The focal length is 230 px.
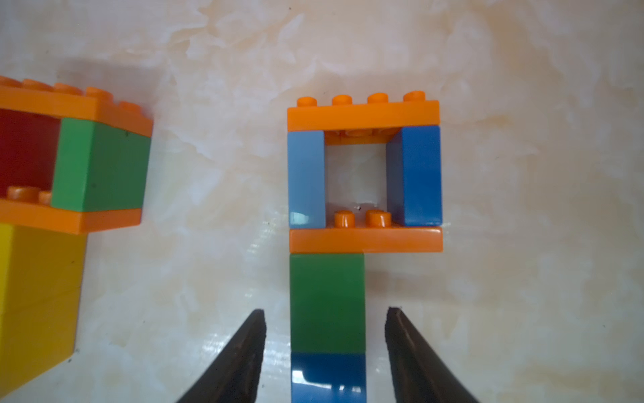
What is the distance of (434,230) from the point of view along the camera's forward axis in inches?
3.66

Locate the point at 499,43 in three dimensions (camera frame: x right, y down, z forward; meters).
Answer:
(0.096, -0.077, 0.123)

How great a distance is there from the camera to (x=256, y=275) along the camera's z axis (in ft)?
0.42

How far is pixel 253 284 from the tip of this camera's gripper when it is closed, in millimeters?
52

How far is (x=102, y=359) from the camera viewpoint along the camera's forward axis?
0.430ft

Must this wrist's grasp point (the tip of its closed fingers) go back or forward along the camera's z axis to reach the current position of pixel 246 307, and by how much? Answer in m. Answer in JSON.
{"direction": "forward", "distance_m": 0.033}

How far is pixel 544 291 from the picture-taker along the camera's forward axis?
0.12 metres

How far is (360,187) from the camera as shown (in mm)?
126

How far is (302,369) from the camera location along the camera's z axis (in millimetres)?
92

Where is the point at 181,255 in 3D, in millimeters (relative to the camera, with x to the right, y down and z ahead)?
(-82, 33, 130)

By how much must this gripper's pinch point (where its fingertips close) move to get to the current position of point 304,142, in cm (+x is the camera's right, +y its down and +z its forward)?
(-0.9, -7.2, 0.1)

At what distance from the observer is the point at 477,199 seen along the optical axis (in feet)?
0.40

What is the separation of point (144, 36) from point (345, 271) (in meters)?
0.17

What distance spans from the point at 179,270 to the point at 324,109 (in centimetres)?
11.7

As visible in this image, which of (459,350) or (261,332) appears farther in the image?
(459,350)

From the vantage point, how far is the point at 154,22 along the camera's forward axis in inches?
5.18

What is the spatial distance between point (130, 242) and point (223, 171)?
0.221 ft

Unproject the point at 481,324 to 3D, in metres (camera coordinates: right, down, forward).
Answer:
(0.085, 0.066, 0.122)

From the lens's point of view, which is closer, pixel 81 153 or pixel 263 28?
pixel 81 153

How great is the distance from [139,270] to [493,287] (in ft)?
0.65

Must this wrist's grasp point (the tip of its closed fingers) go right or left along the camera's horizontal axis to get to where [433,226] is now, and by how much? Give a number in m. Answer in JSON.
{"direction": "right", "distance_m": 0.045}

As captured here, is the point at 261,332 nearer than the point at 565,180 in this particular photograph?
Yes

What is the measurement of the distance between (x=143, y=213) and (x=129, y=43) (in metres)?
0.09

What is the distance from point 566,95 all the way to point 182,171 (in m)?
0.22

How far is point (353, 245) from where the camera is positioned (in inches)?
3.72
